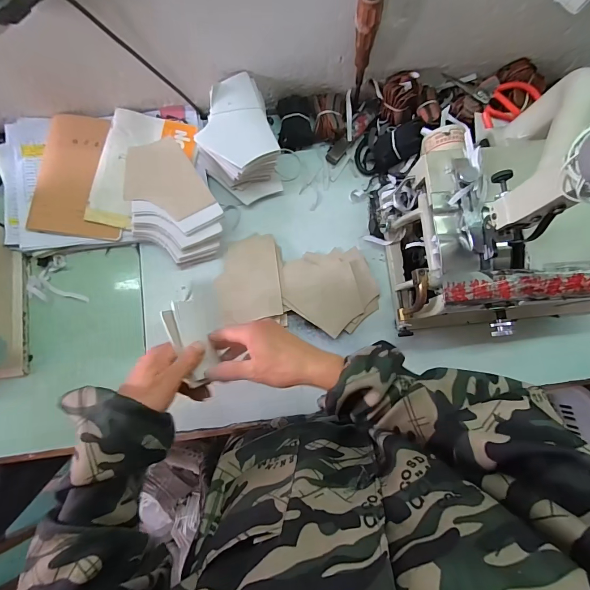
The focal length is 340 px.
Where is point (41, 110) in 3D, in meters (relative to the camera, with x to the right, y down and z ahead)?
(-0.422, -0.308, 0.592)

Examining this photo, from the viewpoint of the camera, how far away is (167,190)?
529 millimetres

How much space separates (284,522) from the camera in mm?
269

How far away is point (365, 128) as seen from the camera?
2.017 ft

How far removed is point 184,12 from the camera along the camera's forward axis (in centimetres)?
48.4

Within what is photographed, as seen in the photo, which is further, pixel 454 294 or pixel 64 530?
pixel 454 294

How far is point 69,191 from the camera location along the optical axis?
0.571 meters

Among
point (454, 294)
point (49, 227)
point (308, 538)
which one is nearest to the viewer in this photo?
point (308, 538)

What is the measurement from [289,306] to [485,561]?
402 mm

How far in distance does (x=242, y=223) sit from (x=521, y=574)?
54.3 centimetres

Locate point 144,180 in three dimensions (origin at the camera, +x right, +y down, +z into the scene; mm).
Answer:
(-226, -172, 529)

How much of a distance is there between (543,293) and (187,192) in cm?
52.9

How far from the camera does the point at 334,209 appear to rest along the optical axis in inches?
23.83

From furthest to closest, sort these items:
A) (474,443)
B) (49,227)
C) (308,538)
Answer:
(49,227)
(474,443)
(308,538)

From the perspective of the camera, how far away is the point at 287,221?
1.963 ft

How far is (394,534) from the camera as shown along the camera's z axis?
0.786 ft

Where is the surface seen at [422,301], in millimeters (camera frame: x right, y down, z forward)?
(173, 9, 455)

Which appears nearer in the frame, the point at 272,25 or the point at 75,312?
the point at 272,25

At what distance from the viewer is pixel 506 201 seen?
1.251ft

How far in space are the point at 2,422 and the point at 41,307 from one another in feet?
0.603

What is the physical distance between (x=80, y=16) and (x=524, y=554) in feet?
2.217

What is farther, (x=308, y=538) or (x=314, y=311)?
(x=314, y=311)

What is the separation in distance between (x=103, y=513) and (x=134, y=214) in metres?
0.400
